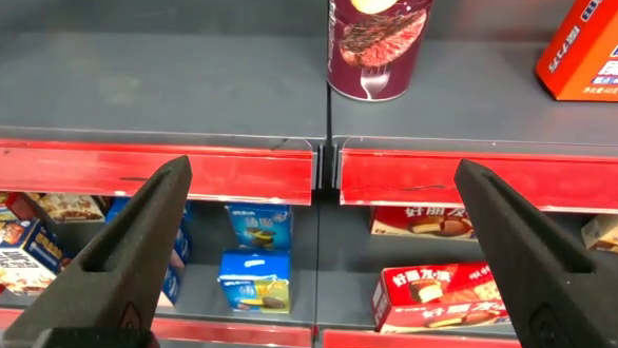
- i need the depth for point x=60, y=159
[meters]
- 0.246 m
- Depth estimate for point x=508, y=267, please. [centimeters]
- 9.3 cm
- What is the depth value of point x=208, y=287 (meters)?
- 0.548 m
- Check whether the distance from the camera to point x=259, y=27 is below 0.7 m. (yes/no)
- yes
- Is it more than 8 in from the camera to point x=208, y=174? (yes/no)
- yes
